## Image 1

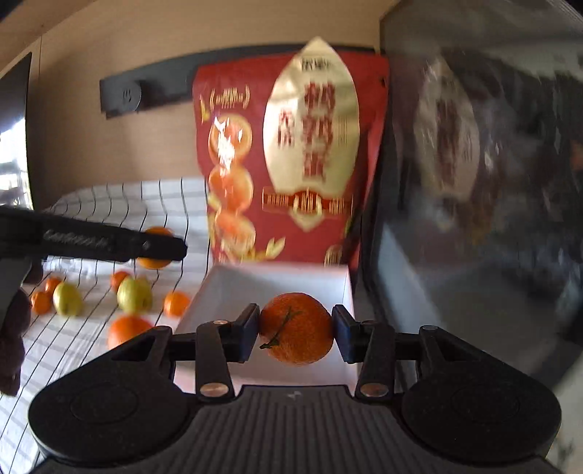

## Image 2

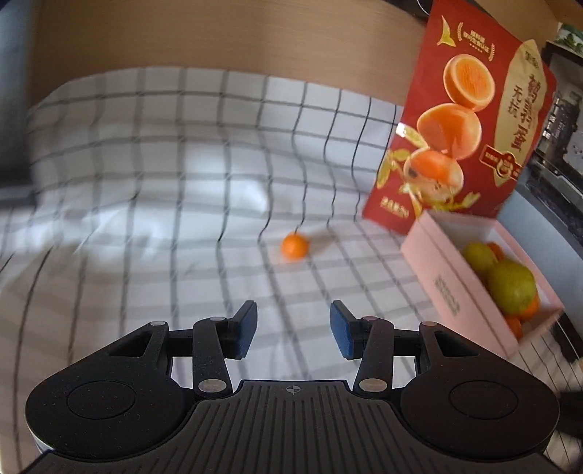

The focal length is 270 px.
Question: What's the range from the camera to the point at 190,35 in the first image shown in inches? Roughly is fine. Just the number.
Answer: 13

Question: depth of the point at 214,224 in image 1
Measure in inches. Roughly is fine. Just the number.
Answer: 17

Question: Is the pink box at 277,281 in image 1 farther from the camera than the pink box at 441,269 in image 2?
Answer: yes

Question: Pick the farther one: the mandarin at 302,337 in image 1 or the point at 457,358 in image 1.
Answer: mandarin at 302,337 in image 1

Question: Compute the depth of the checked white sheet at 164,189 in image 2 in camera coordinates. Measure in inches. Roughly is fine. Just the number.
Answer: 10

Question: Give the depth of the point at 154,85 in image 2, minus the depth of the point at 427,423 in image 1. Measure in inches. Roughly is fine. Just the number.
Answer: 8

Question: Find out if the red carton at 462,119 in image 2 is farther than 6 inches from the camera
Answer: yes

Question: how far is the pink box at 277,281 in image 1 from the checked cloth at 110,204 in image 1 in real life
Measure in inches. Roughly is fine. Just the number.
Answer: 16

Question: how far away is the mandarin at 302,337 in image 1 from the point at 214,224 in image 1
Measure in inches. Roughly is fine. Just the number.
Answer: 14

